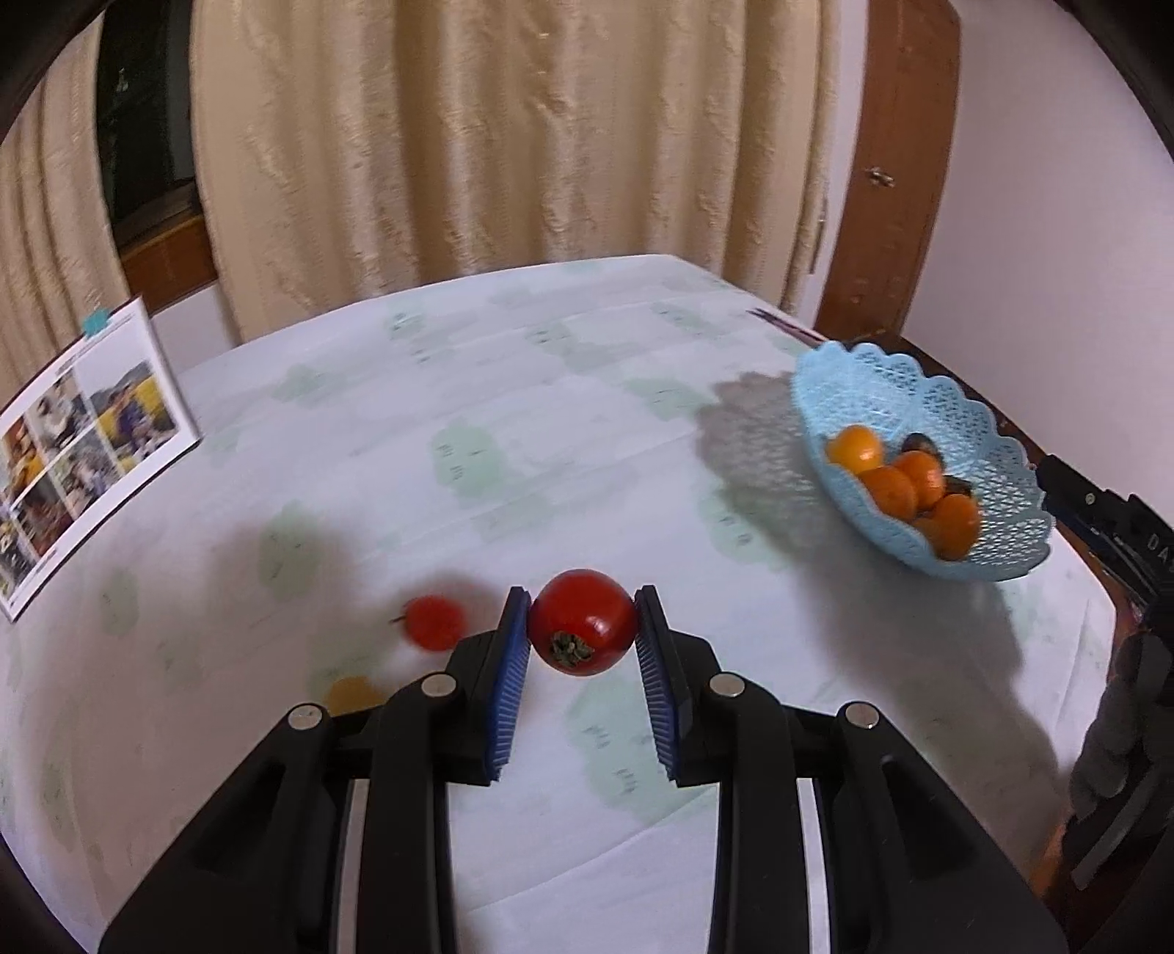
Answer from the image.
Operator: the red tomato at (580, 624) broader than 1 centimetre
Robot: yes
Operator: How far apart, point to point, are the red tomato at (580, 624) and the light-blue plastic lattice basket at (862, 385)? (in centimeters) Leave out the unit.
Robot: 31.1
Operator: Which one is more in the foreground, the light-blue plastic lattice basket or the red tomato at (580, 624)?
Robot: red tomato
